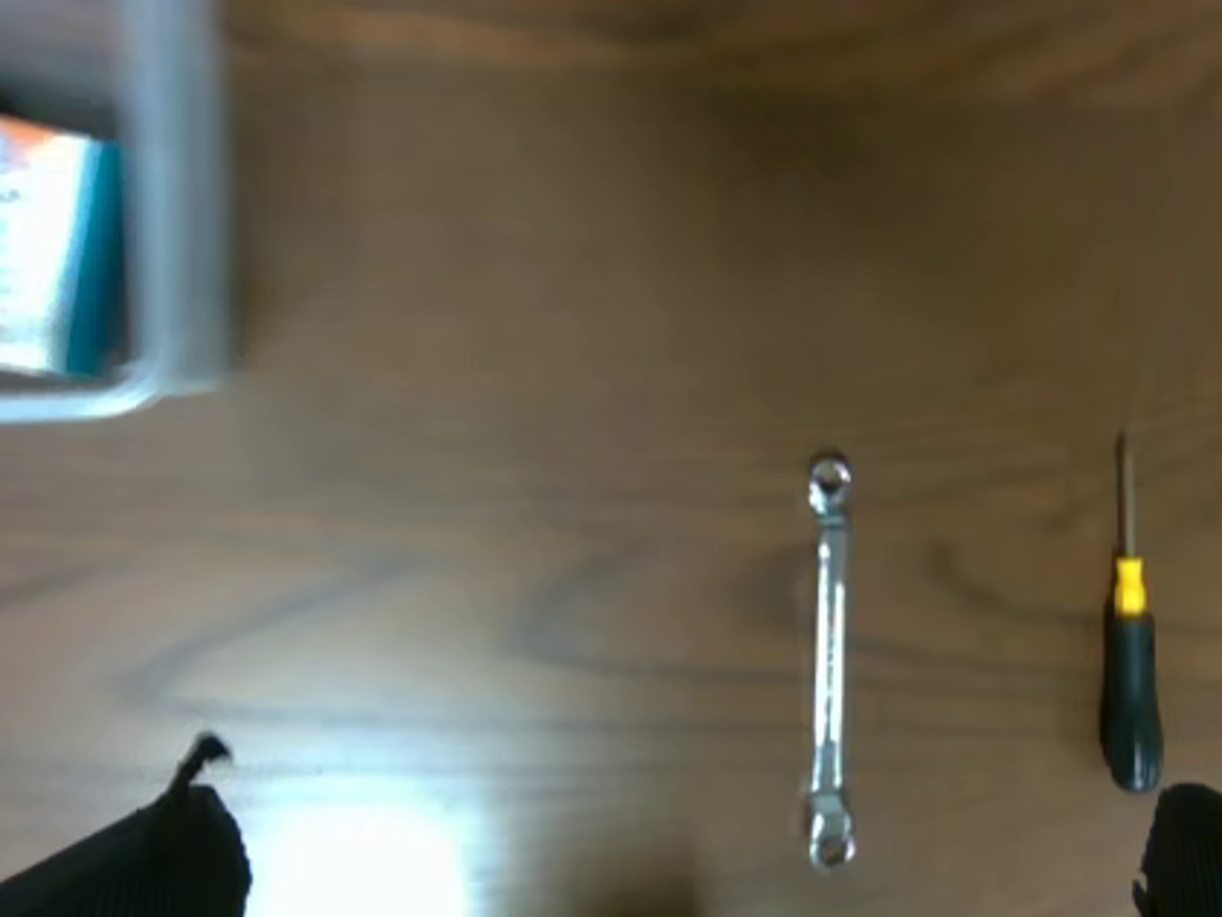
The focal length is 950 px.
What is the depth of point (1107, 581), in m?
0.41
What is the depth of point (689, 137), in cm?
36.2
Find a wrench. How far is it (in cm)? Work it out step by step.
Location: (831, 825)
Endpoints: (825, 454), (832, 869)
Size in the image = √((832 - 825)² + (869 - 454)²) = 415 px
True size ≈ 17.3 cm
Depth = focal length · true size / size in the image = 950 · 17.3 / 415 = 39.6 cm
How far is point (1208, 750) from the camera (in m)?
0.42
